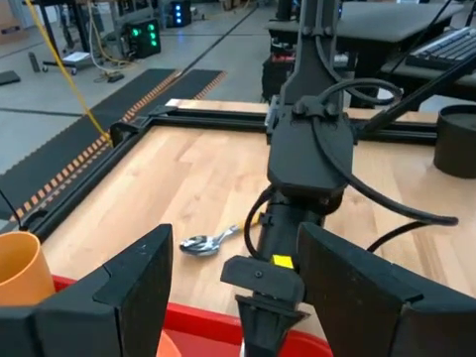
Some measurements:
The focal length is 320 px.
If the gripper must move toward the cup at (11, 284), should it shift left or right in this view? Left.
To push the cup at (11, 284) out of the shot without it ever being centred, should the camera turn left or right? Right.
